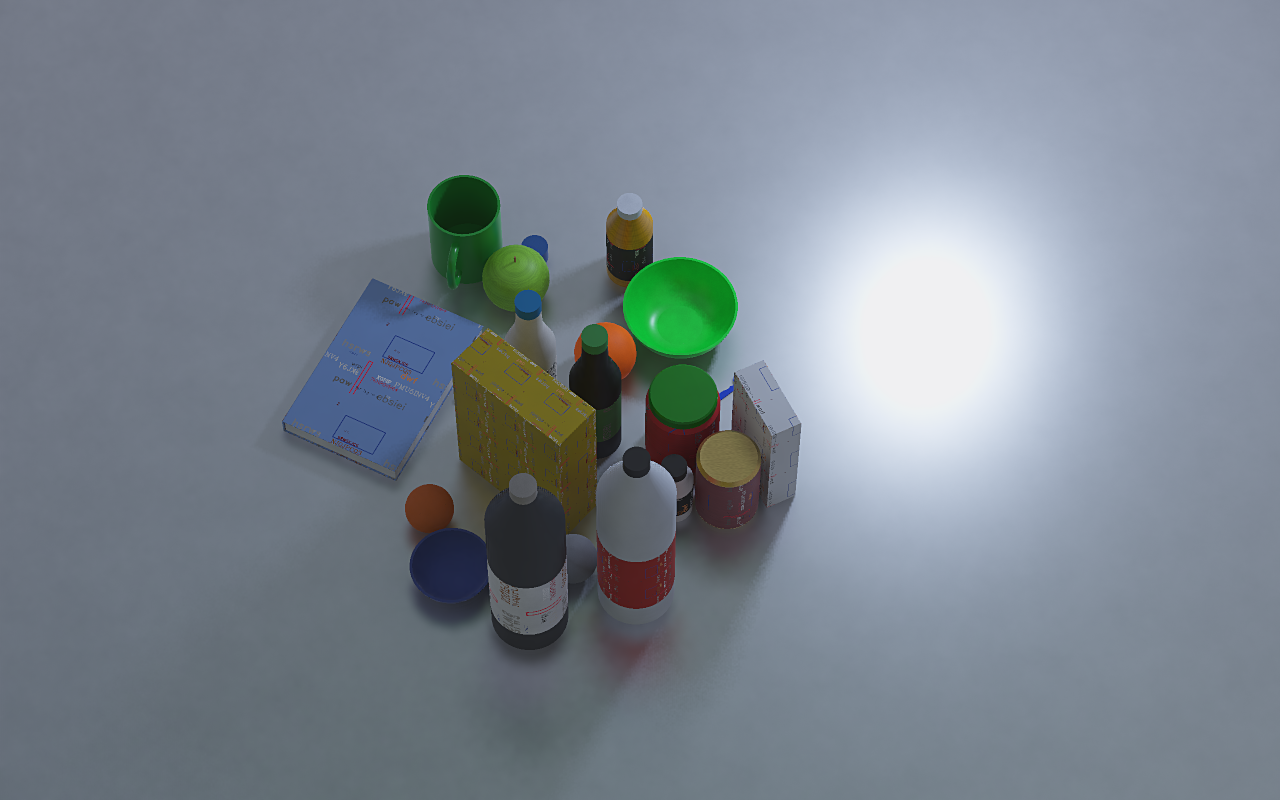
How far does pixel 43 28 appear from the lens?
14.440 feet

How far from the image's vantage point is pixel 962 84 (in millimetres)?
4363

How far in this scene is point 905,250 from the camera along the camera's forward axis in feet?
13.914

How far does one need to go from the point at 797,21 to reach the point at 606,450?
2.200 feet

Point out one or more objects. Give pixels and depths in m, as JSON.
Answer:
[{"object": "box", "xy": [524, 425], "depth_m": 3.878}, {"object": "can", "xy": [727, 479], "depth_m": 3.958}]

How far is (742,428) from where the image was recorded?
402.3 centimetres

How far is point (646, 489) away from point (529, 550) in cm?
14.2

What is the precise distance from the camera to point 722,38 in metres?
4.397

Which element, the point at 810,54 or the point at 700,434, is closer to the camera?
the point at 700,434

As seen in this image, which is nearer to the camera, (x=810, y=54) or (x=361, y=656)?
(x=361, y=656)

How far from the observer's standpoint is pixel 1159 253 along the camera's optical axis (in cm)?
424.0

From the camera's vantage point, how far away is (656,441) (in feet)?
13.241

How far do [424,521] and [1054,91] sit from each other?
989 millimetres

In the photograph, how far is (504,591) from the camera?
152.00 inches

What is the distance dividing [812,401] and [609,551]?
0.401m

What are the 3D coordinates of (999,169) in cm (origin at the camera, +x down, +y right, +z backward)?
(-28.3, 44.1, -430.0)

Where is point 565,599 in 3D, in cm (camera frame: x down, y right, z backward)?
(22.4, -8.4, -392.9)
